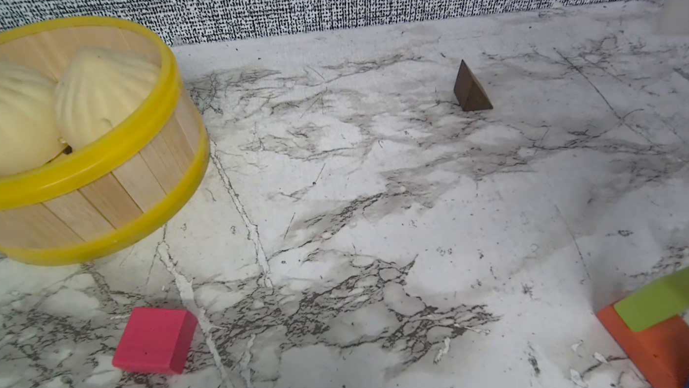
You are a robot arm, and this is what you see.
Which way should the orange block at 665,349 slide to reach the farther side edge of the photo, right or left?
Answer: left
In a horizontally mirrored copy of this shot, the pink-red cube at 152,349 sits on which side of the orange block at 665,349, right or left?
Answer: right
